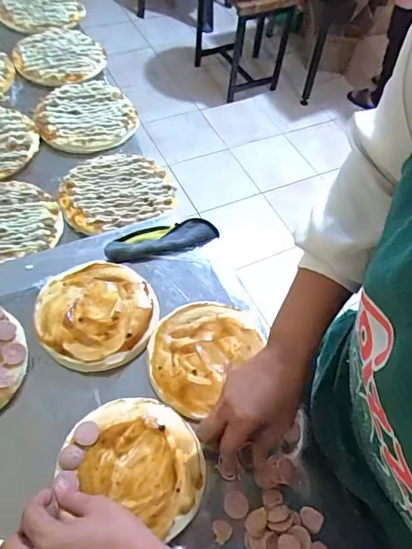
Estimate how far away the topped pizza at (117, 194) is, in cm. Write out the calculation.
Edge pixels: (61, 210), (170, 176)
Actual span ≈ 20.4 cm
Apparent span = √((170 − 61)² + (210 − 176)²) = 114 px
Focal length ≈ 420 px
Depth = focal length × actual span ÷ apparent span = 420 × 20.4 ÷ 114 = 75.2 cm
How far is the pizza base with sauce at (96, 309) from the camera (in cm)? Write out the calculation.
Edge pixels: (33, 316), (159, 316)
Actual span ≈ 16.0 cm
Apparent span = 159 − 33 = 126 px
Depth = focal length × actual span ÷ apparent span = 420 × 16.0 ÷ 126 = 53.3 cm
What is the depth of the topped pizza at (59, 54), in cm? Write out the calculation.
Edge pixels: (14, 66), (102, 47)
Actual span ≈ 20.6 cm
Apparent span = √((102 − 14)² + (66 − 47)²) = 90 px
Depth = focal length × actual span ÷ apparent span = 420 × 20.6 ÷ 90 = 96.1 cm
